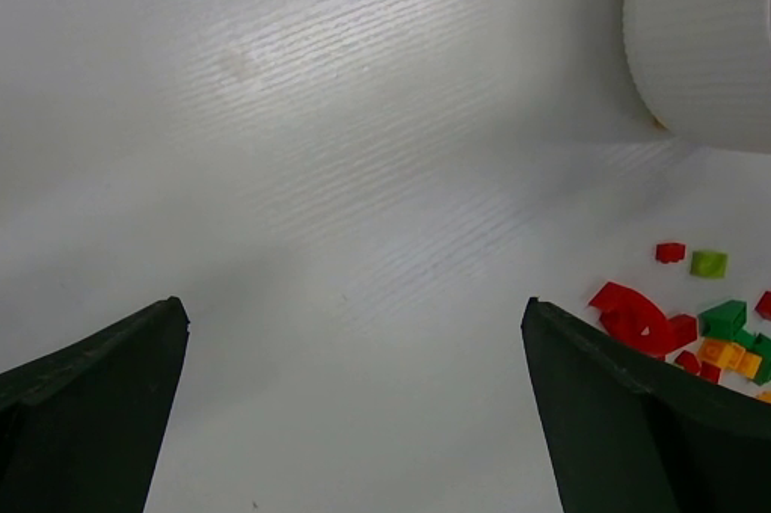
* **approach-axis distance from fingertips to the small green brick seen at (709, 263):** 5.7 inches.
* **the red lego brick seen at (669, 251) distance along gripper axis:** 5.6 inches.
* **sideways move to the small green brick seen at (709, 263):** 8.5 inches to the right.
